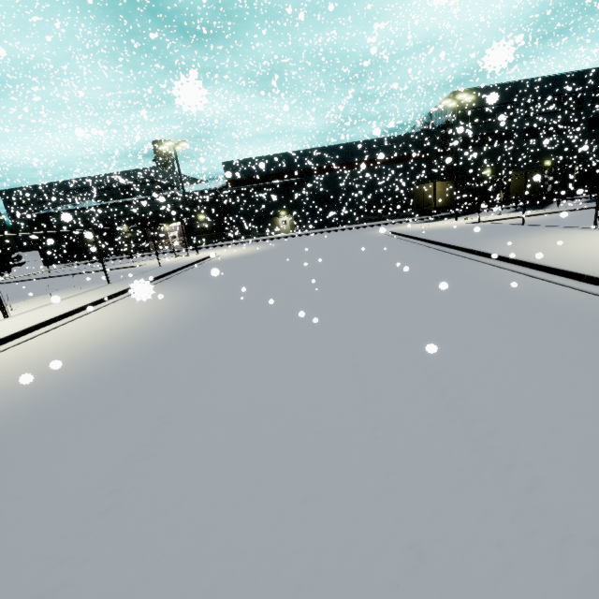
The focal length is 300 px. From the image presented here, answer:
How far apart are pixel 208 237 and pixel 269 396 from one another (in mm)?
44232

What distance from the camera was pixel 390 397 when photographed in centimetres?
395

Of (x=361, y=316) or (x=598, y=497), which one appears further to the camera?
(x=361, y=316)

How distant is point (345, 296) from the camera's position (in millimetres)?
8898

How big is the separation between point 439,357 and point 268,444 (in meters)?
3.02

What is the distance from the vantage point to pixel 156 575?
88.7 inches

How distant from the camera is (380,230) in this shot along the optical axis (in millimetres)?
5504

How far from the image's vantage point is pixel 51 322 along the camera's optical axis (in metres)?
10.1

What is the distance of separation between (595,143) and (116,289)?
57.6 m

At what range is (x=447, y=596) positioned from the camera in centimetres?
190

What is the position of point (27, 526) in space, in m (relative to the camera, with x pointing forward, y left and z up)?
(2.80, 2.55, -2.13)

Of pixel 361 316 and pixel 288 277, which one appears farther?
pixel 288 277

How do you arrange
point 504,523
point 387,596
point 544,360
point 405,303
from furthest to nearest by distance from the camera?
point 405,303, point 544,360, point 504,523, point 387,596

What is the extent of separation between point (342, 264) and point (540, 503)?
40.5ft

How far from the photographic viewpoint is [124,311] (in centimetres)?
1086

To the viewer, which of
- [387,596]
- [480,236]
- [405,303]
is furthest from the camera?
[480,236]

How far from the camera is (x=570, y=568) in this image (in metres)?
1.96

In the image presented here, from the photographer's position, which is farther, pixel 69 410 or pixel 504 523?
pixel 69 410

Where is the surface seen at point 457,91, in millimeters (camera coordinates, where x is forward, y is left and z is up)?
(38438, -20240, 26726)

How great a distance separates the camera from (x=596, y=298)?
6297mm

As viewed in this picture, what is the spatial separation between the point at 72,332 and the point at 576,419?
37.3ft

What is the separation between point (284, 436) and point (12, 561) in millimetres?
2506

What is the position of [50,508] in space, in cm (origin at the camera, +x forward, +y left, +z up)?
(296, 246, -207)
